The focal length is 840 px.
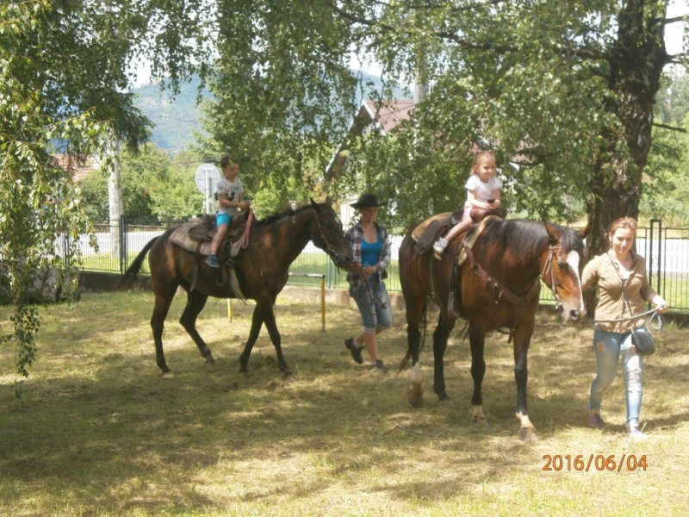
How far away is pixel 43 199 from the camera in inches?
208

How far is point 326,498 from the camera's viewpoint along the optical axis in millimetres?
5555

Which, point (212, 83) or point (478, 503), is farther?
point (212, 83)

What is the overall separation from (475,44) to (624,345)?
634 cm

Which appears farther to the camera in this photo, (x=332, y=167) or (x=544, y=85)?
(x=332, y=167)

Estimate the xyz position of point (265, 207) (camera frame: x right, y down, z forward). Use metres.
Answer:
(-2.64, -1.71, 28.00)

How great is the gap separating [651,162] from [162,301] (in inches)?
378

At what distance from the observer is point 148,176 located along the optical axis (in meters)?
52.0

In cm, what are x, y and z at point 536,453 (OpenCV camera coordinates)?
(147, 149, 638)

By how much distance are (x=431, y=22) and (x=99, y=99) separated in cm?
431

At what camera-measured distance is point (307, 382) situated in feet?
31.2

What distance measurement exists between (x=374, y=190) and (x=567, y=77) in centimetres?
288

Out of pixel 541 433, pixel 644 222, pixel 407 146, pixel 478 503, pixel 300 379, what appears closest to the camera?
pixel 478 503

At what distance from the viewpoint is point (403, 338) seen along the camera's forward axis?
12953 millimetres

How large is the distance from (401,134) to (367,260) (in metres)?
2.64

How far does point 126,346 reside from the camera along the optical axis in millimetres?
12383

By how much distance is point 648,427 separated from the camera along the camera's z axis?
7.08 m

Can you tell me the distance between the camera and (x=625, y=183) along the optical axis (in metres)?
11.4

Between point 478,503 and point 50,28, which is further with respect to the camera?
point 50,28

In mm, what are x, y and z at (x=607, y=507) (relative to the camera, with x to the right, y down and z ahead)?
(1591, 1508, 5062)

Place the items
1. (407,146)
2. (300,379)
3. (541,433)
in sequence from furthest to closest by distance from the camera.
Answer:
(407,146)
(300,379)
(541,433)

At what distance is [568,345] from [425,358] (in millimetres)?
2266

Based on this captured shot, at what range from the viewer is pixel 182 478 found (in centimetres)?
606
